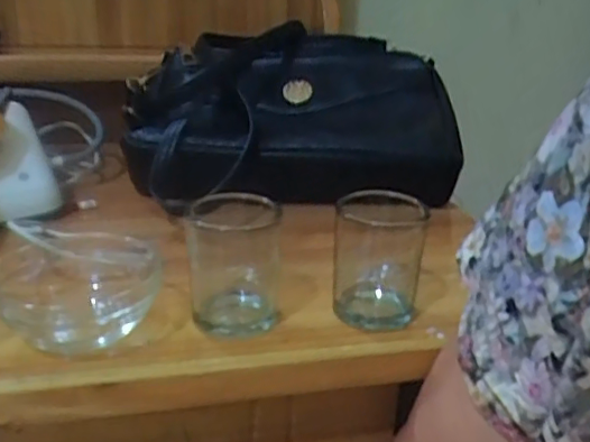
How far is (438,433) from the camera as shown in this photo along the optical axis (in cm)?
31.8

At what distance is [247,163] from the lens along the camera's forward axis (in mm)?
476

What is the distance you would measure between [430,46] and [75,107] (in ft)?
1.145

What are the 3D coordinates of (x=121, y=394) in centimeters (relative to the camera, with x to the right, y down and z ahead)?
(-8.8, 8.8, 31.9)

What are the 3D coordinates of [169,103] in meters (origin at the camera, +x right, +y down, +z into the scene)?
(-0.102, -0.096, 0.514)

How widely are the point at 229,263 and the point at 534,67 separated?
558mm

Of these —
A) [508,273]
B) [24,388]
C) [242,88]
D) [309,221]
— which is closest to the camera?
[508,273]

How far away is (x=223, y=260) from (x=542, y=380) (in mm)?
218

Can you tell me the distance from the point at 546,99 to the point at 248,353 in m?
0.647

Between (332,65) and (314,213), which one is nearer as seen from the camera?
(314,213)

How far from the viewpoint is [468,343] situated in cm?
30.0

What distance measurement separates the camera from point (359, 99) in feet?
1.899

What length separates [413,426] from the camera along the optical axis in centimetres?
33.6

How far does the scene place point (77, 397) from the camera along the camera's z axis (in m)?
0.313

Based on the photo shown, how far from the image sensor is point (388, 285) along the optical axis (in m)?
0.391

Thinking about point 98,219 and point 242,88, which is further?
point 242,88

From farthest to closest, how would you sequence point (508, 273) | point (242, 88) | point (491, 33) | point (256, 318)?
point (491, 33) > point (242, 88) > point (256, 318) > point (508, 273)

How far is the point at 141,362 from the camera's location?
1.066 feet

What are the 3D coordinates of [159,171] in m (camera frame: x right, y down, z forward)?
(-0.111, -0.041, 0.514)

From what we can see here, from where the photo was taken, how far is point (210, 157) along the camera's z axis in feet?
1.644

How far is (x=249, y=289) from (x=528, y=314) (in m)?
0.182

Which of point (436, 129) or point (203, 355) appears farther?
point (436, 129)
